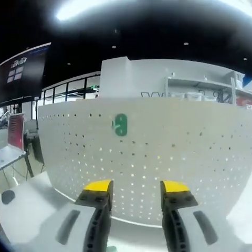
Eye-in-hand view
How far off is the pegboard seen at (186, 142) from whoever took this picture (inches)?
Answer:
Estimated at 7.2 inches.
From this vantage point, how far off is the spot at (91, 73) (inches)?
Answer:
Close to 143.9 inches.
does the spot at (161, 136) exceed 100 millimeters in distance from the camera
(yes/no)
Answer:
yes
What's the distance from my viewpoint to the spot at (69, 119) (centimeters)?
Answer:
27.0 centimeters from the camera.
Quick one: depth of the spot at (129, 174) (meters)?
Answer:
The camera is 0.229 meters from the spot at (129, 174).
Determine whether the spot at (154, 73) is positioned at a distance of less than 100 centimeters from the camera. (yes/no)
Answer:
no
